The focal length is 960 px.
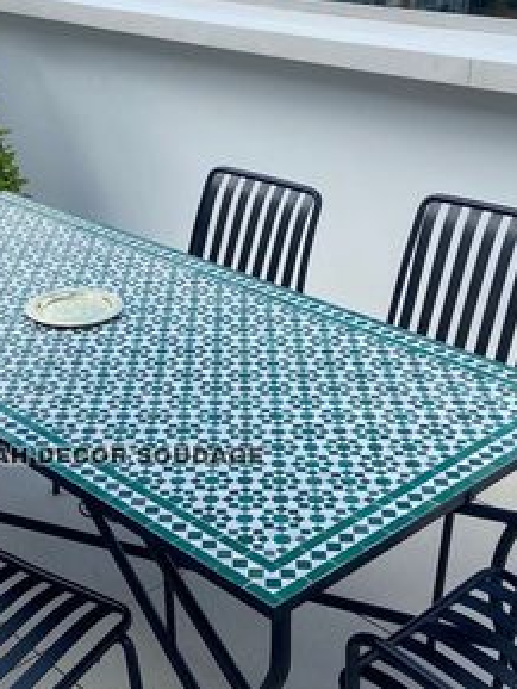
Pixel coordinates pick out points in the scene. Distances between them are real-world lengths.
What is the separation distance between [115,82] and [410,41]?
126 centimetres

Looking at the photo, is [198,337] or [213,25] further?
[213,25]

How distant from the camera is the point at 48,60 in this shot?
3883 mm

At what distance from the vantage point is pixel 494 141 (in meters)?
2.75

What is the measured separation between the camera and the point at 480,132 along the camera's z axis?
2771 mm

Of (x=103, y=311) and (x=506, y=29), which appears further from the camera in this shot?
(x=506, y=29)

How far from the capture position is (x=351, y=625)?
7.18 ft

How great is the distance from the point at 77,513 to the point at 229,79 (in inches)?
62.8

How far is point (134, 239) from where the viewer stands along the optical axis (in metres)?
2.41

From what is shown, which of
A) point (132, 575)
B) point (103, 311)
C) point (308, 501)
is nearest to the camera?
point (308, 501)

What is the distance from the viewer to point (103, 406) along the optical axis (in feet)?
5.22

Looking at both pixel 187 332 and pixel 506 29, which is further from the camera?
pixel 506 29

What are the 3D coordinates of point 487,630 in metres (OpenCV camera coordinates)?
(0.35, 0.45, 1.54)

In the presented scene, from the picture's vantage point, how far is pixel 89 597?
60.8 inches

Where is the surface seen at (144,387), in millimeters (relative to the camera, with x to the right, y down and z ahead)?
(-202, 75, 1665)

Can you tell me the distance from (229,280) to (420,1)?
1.84 meters

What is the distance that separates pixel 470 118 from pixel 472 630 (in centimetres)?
167

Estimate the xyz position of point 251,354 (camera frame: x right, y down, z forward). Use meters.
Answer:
(-0.02, 0.02, 1.81)

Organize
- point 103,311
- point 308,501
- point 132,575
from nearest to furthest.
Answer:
point 308,501 → point 132,575 → point 103,311

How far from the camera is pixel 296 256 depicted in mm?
2527

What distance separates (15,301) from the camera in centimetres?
200

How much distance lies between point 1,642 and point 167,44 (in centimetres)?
251

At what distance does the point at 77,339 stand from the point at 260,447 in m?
0.52
